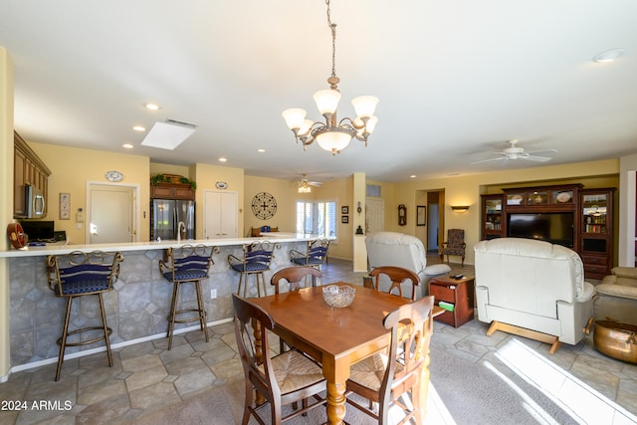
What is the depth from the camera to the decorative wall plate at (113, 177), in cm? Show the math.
Opposite edges: (104, 176), (124, 176)
Physical size parallel to the image plane ≈ 38.1 cm
Size in the image = 124 - 104 = 20 px
Focal length ≈ 290 px
Depth = focal length × physical size / size in the image = 290 × 38.1 / 20 = 552.5 cm
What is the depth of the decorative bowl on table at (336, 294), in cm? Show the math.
Opposite edges: (322, 294), (355, 294)
Physical size parallel to the image plane ≈ 23.4 cm
Size in the image = 355 - 322 = 33 px
Depth = focal length × physical size / size in the image = 290 × 23.4 / 33 = 205.6 cm
